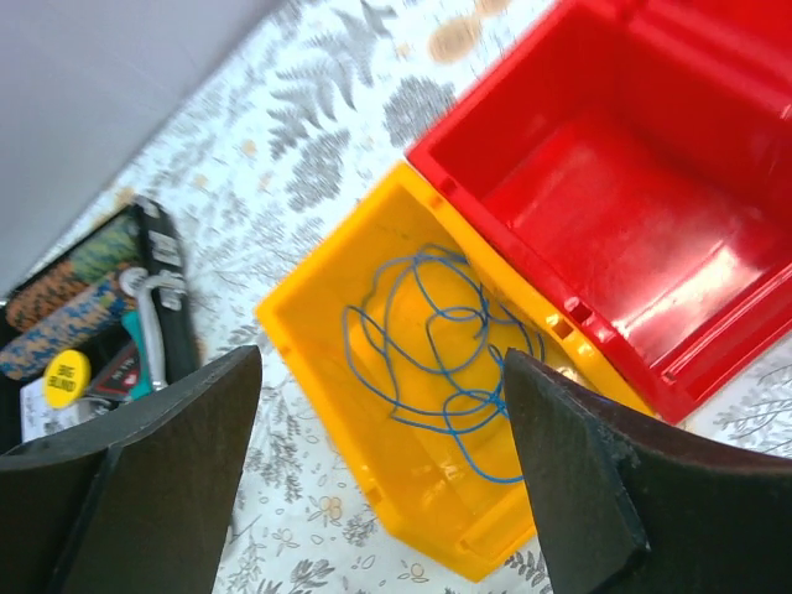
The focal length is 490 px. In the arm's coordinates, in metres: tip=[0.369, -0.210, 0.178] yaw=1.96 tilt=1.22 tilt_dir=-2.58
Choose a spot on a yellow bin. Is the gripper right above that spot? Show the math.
Yellow bin: at (460, 519)
Spot straight below the gripper: (491, 404)
Error right in the picture ≈ -0.015 m
Error up in the picture ≈ -0.061 m
Picture right, in the arm's axes = (cos(yaw), sin(yaw)) = (cos(1.96), sin(1.96)) = (-0.379, 0.925)
Picture up, in the arm's axes = (-sin(yaw), cos(yaw)) = (-0.925, -0.379)
Move = error right × picture right + error up × picture up = -0.015 × (-0.379, 0.925) + (-0.061) × (-0.925, -0.379) = (0.062, 0.009) m
New position = tip + move = (0.369, -0.210) + (0.062, 0.009) = (0.431, -0.201) m
Distance to move = √(0.062² + 0.009²) = 0.063 m
Lined up (within 0.02 m)? 0.063 ≥ 0.02, so no
